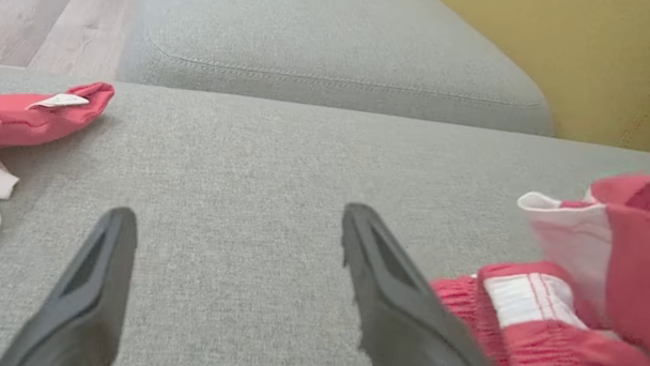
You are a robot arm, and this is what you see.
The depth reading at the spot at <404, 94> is 25.5 in.
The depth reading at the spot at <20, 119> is 10.1 in.
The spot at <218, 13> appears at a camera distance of 25.4 in.
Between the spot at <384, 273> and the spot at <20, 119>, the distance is 9.6 in.
